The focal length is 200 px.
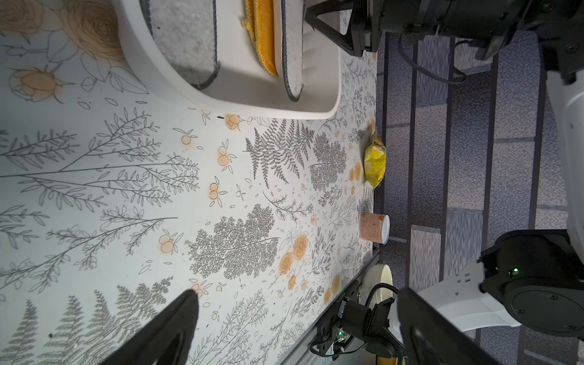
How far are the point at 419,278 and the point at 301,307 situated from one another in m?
0.494

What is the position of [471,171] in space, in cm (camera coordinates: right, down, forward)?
(48.5, -2.6, 56.4)

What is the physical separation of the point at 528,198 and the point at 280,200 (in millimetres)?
624

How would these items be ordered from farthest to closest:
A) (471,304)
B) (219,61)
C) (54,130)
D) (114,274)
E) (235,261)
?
(471,304) → (235,261) → (219,61) → (114,274) → (54,130)

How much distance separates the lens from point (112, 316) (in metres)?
0.158

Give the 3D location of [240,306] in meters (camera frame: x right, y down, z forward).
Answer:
(-0.068, 0.145, 0.255)

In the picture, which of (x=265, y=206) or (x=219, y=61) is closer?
(x=219, y=61)

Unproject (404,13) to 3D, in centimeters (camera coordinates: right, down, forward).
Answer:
(9.9, -14.2, 18.6)

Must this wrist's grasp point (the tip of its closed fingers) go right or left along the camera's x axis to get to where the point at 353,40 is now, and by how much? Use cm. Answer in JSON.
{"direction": "right", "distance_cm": 6.6}

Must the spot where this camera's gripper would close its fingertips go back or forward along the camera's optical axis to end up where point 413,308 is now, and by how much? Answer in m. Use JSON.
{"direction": "back", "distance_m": 0.017}

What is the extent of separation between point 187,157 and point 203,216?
0.058m

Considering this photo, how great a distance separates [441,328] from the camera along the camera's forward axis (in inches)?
2.59

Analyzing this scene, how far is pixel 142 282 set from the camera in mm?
172

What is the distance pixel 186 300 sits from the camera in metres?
0.089

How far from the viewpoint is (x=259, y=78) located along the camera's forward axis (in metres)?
0.258

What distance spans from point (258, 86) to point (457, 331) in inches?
10.43

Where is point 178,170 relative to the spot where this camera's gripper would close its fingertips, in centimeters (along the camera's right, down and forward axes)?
(-10.8, -6.0, 9.5)

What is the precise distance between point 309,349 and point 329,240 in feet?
0.633

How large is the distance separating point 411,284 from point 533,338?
27.7cm

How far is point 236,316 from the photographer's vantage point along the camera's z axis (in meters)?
0.252

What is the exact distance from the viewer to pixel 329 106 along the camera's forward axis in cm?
26.6

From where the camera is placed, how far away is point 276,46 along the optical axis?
0.250 metres

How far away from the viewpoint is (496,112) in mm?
527

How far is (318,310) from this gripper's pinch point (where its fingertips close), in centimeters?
36.9

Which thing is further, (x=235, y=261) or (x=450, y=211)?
(x=450, y=211)

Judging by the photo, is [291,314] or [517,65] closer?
[291,314]

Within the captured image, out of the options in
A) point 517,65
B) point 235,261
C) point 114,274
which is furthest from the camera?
point 517,65
